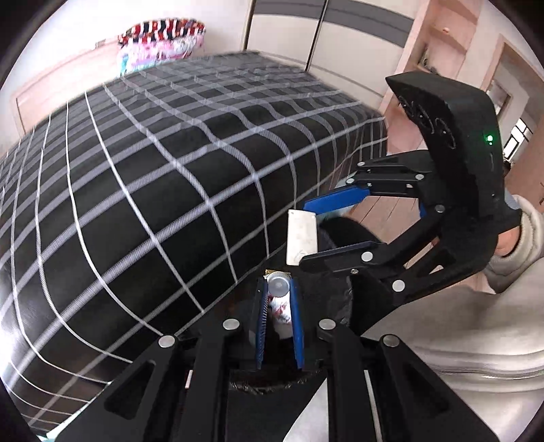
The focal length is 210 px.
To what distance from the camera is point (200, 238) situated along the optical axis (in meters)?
0.15

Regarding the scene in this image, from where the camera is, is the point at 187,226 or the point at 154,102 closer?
the point at 187,226

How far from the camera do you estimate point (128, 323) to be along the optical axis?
117mm

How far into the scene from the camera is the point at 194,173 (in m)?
0.15

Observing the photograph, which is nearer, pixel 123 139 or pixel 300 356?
pixel 300 356

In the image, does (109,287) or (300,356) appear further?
(109,287)

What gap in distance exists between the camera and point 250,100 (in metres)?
0.24

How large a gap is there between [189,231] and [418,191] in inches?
6.82

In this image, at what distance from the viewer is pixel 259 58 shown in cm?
44.4

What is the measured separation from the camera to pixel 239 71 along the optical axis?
329 mm

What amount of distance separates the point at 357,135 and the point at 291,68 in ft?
0.96

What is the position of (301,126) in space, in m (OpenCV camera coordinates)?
(0.029, -0.127, 0.225)

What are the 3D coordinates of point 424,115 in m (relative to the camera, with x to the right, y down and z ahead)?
(0.084, -0.067, 0.082)

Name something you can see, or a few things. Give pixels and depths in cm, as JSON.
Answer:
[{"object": "small tube", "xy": [279, 286], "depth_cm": 12.3}]

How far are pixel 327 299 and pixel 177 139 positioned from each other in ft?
0.93

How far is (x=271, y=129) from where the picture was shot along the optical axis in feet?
0.68

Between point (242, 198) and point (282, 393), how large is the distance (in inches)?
8.46

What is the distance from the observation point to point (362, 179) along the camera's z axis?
0.17 meters
